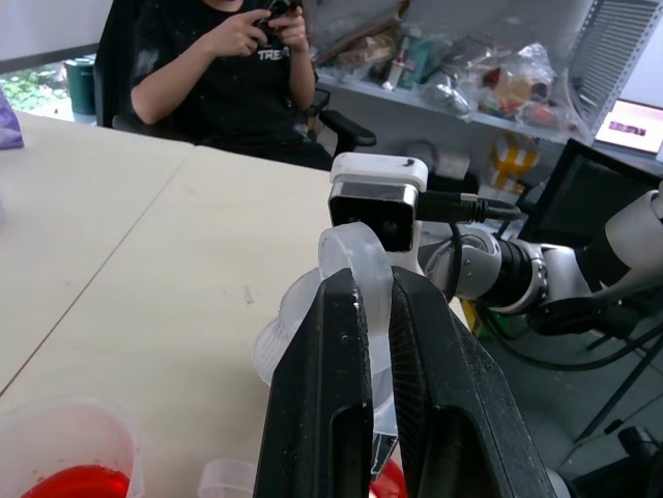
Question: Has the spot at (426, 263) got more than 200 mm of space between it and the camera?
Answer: Yes.

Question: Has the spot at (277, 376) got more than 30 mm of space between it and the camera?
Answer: Yes.

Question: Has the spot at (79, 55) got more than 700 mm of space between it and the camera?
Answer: Yes.

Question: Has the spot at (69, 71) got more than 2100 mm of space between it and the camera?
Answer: No.

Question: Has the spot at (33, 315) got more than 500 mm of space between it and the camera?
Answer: No.

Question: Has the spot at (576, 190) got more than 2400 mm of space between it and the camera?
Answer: No.

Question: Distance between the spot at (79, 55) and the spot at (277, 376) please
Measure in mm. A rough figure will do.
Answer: 1314 mm.

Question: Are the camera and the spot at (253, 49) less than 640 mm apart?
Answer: No.

